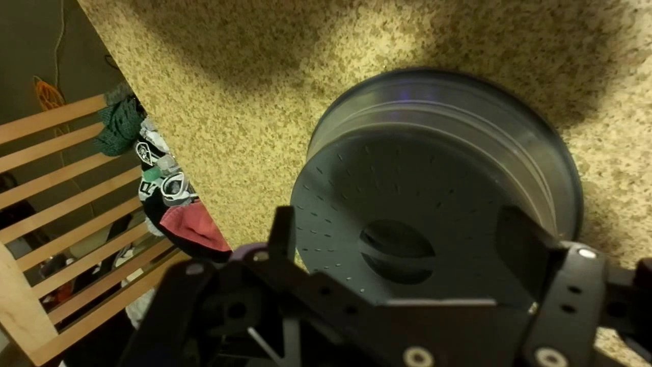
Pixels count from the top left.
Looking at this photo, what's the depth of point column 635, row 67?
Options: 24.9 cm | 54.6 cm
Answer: 24.9 cm
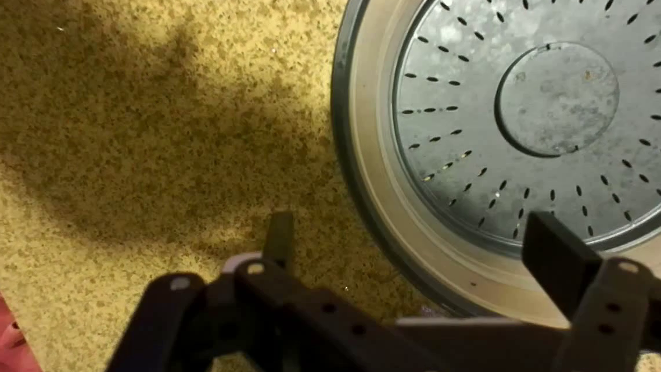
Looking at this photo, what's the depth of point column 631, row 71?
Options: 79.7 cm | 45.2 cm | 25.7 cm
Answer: 25.7 cm
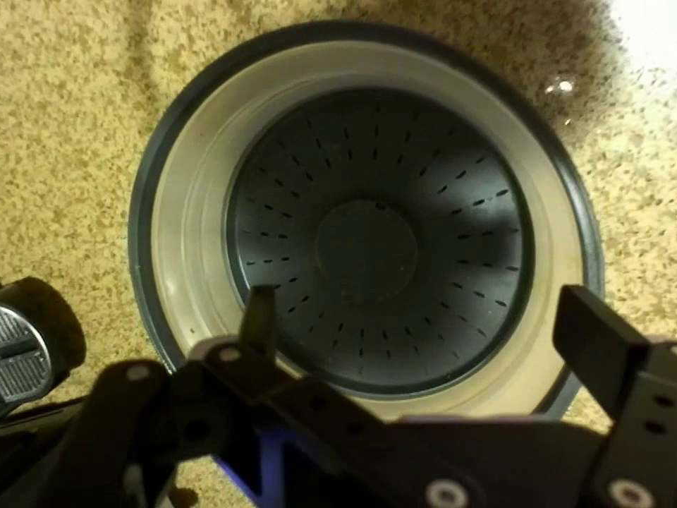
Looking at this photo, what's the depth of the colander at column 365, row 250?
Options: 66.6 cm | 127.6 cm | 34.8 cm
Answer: 34.8 cm
